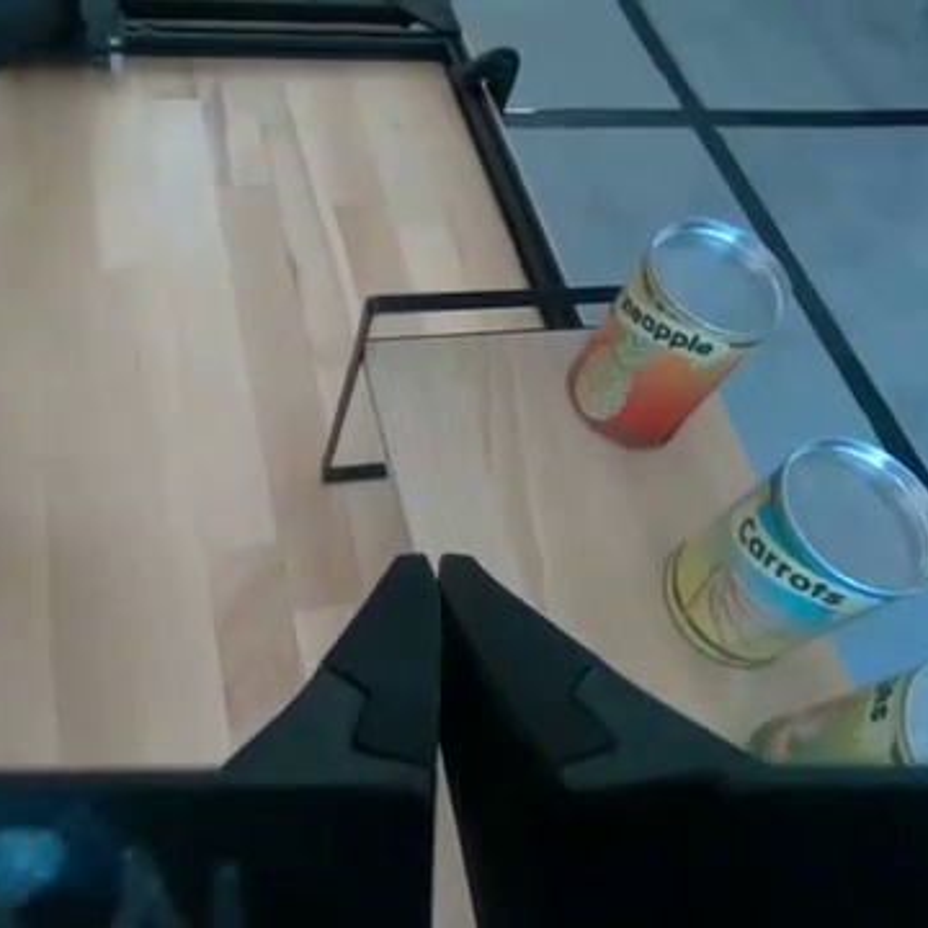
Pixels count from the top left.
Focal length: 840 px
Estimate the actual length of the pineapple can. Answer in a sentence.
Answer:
The object referred to as the pineapple can is roughly 11.5 centimeters long.
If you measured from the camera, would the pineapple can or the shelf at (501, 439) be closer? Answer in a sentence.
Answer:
Between the pineapple can and the shelf, the lens is nearest to the pineapple can.
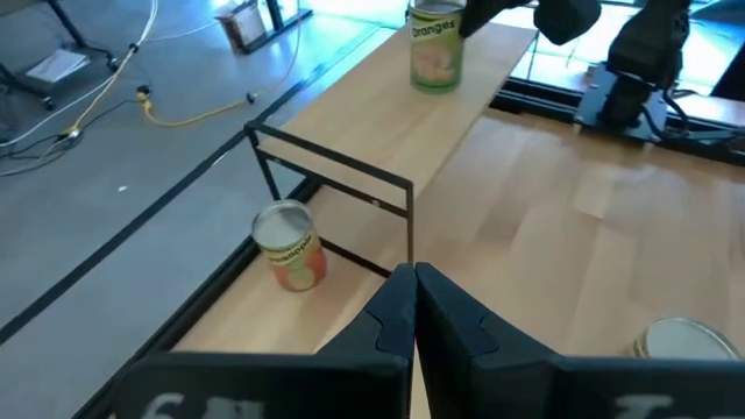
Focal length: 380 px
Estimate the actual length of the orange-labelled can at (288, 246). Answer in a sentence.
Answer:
The object referred to as the orange-labelled can at (288, 246) is roughly 11.5 centimeters long.
